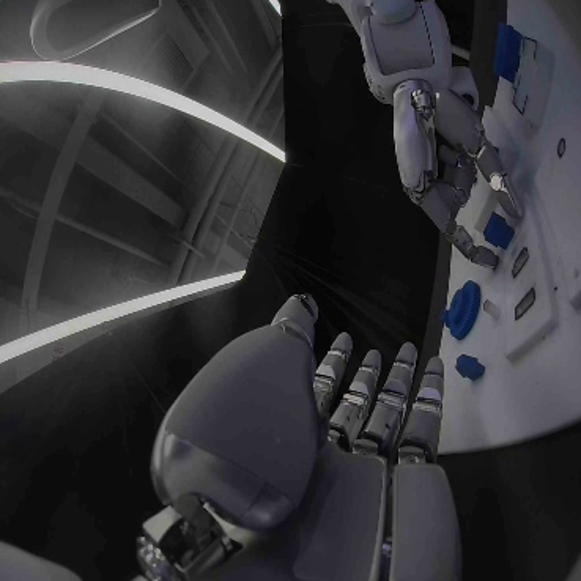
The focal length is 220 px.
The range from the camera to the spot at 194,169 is 8 feet.
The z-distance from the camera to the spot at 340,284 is 4 feet.
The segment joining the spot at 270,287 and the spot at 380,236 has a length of 2 feet.
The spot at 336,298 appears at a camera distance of 4 feet.
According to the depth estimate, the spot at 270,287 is 4 feet from the camera.
